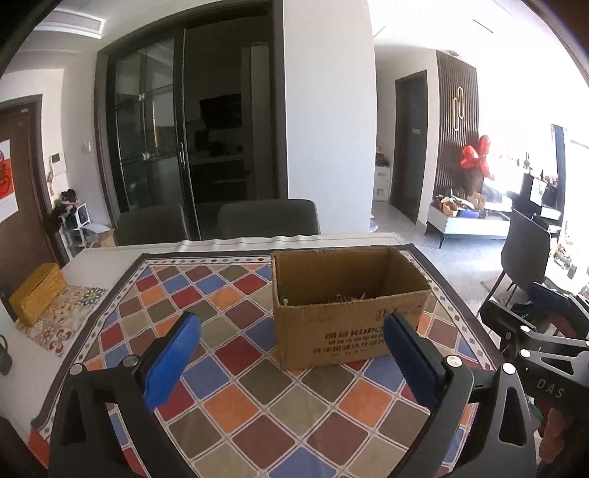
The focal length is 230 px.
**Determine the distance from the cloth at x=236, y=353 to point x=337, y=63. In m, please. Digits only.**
1.57

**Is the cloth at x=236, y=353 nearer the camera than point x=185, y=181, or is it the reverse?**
cloth at x=236, y=353

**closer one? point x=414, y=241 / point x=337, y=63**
point x=337, y=63

